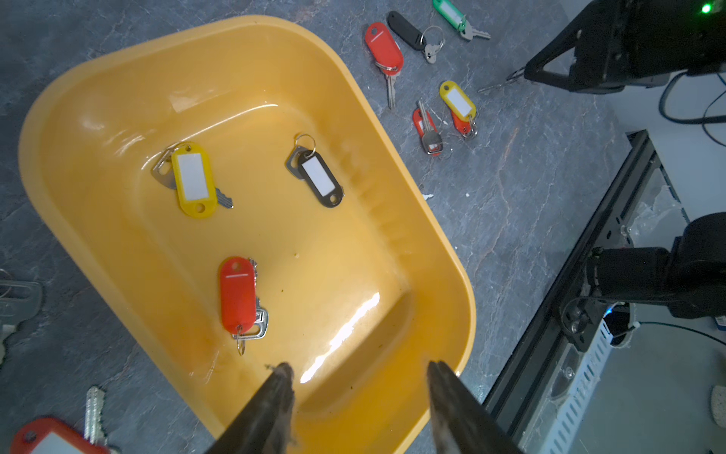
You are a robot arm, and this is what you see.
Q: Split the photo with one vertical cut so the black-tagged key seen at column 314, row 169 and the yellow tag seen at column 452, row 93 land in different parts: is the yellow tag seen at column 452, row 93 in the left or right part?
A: Right
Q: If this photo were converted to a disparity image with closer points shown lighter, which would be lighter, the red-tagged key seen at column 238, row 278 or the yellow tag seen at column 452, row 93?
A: The red-tagged key
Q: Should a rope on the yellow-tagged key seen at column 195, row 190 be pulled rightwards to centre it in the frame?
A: Yes
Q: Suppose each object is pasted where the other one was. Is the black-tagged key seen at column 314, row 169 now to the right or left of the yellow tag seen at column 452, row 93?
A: Right
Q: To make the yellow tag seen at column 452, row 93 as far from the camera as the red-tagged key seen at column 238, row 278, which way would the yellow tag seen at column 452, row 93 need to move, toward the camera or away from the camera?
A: Toward the camera
